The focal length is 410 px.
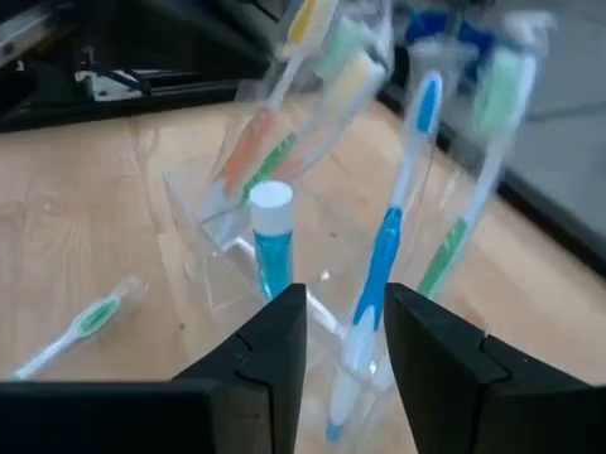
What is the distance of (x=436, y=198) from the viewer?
375 millimetres

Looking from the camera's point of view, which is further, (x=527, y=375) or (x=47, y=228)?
(x=47, y=228)

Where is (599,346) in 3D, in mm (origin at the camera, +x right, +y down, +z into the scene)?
(194, 78, 264)

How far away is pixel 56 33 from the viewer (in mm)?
164

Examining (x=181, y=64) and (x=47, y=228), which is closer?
(x=181, y=64)

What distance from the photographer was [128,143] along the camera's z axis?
16.41 inches

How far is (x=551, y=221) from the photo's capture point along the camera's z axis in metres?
0.344

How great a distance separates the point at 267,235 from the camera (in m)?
0.211

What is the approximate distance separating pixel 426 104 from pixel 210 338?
0.181 metres

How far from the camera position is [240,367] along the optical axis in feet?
0.203

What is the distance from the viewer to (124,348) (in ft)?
0.801

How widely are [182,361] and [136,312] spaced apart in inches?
1.96

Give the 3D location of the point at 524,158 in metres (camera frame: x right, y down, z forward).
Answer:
(1.155, -0.359, 2.120)

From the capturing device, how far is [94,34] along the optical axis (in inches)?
6.64

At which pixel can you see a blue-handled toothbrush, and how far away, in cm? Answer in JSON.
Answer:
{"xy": [385, 273], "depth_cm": 19.3}

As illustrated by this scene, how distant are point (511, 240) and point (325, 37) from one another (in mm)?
249

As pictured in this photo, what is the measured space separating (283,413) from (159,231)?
27.8cm

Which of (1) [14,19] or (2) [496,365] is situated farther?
(1) [14,19]
